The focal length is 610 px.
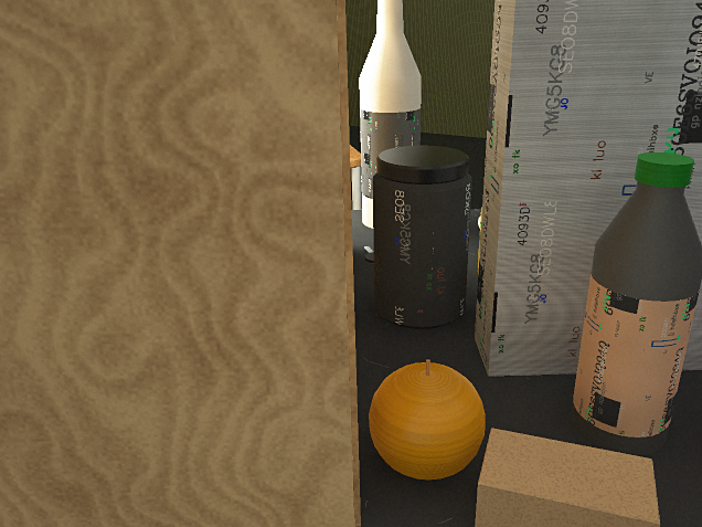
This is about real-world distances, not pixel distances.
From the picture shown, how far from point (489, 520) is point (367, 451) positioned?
102 mm

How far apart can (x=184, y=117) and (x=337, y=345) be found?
0.407 ft

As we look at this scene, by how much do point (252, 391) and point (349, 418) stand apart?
5.1cm

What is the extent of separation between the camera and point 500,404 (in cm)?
44.8

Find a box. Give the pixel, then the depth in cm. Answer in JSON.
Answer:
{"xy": [563, 492], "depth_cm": 31.4}

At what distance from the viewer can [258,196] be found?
0.265 m

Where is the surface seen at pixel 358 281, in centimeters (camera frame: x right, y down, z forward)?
(0.8, 1.9, 65.1)

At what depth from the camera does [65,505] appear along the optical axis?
0.333 metres

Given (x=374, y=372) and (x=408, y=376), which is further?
(x=374, y=372)

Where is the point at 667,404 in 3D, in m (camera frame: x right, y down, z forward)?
(0.202, 0.090, 0.383)

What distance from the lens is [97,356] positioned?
296 mm

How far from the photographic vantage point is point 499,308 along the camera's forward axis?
1.498 ft

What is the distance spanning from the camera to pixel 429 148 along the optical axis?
550 millimetres

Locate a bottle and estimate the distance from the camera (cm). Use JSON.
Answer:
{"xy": [387, 92], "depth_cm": 71.8}

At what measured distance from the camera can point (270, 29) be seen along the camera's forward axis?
23.8cm

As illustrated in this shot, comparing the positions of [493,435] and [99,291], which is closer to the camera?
[99,291]

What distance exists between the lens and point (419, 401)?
354 millimetres

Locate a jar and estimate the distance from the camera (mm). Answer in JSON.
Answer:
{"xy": [421, 234], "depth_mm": 510}

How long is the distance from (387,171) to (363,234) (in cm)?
27.2
